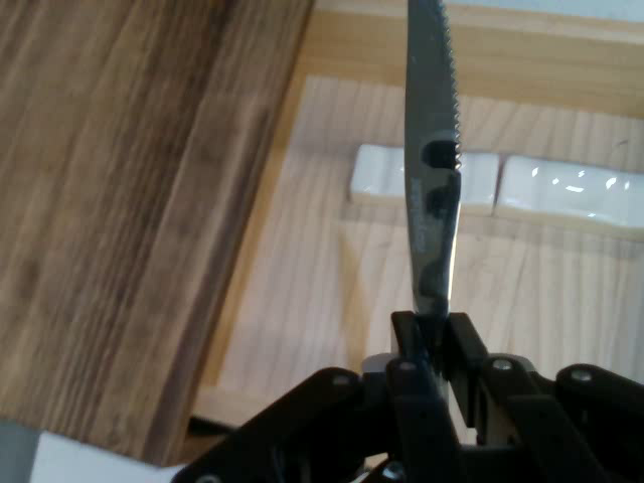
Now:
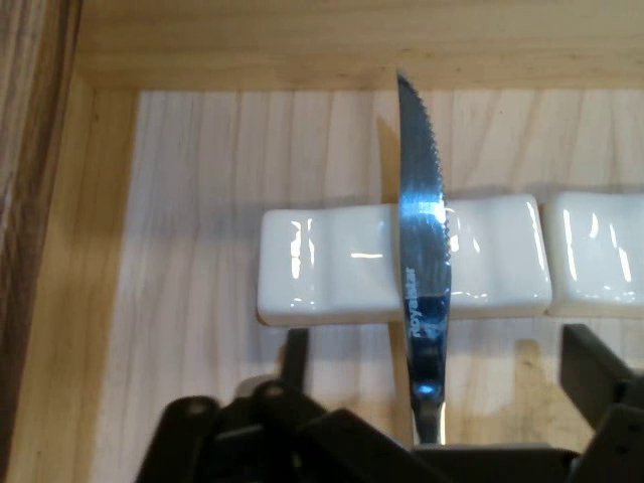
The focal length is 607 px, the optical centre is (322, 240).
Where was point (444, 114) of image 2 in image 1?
[465, 109]
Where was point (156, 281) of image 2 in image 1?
[299, 173]
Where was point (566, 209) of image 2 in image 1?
[513, 163]
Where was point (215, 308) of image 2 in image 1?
[327, 190]
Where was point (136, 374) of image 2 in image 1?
[283, 216]
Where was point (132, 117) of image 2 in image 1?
[300, 88]
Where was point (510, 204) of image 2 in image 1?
[485, 158]
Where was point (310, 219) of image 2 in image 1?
[383, 151]
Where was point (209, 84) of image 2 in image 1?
[344, 76]
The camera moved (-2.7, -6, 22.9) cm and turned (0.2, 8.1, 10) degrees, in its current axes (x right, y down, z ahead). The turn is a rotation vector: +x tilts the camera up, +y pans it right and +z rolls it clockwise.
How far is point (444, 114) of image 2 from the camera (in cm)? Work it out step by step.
Match in image 1: (465, 109)
Lens distortion: small
Without the rotation = (465, 109) rotated by (-0.2, -8.1, -10) degrees = (353, 99)
Parallax in x = 353 - 444 = -91 px
Pixels from centre = 353 - 322 = 31 px
Depth = (focal length * move right - pixels from centre * move ahead) / parallax = (607 * (-2.7) - 31 * 22.9) / (-91) = (-1638.9 - 709.9) / (-91) = -2348.8 / (-91) = 25.8 cm
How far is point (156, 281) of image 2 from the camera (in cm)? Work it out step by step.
Match in image 1: (299, 173)
Lens distortion: small
Without the rotation = (299, 173) rotated by (-0.2, -8.1, -10) degrees = (201, 187)
Parallax in y = 187 - 281 = -94 px
Pixels from centre = 187 - 240 = -53 px
Depth = (focal length * move down - pixels from centre * move ahead) / parallax = (607 * (-6) - (-53) * 22.9) / (-94) = (-3642 - (-1213.7)) / (-94) = -2428.3 / (-94) = 25.8 cm
